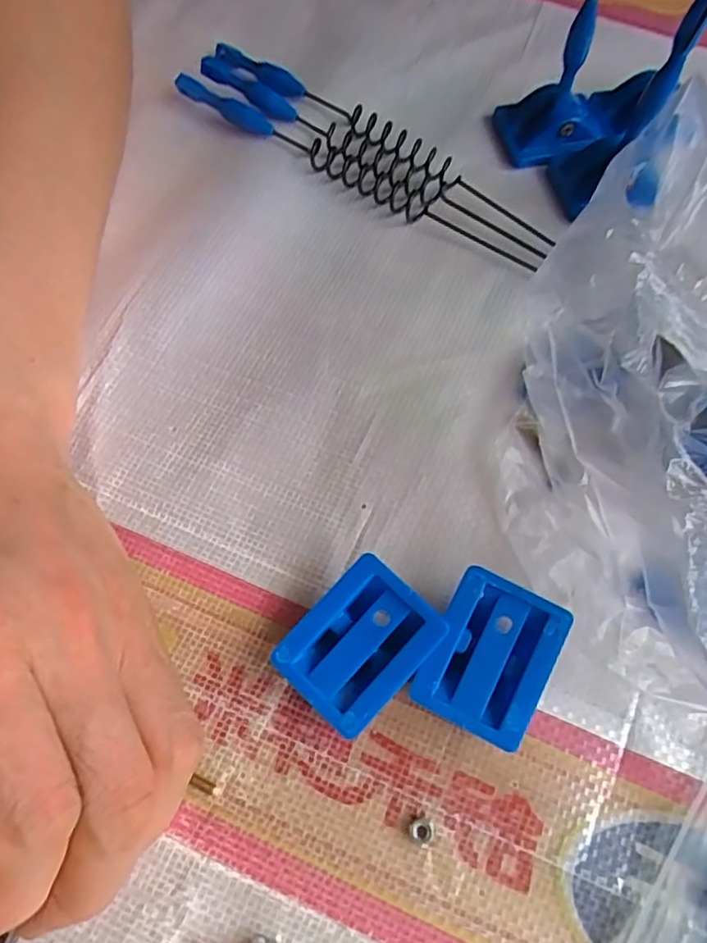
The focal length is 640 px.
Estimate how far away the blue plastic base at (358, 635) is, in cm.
19.5
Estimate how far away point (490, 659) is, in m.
0.18
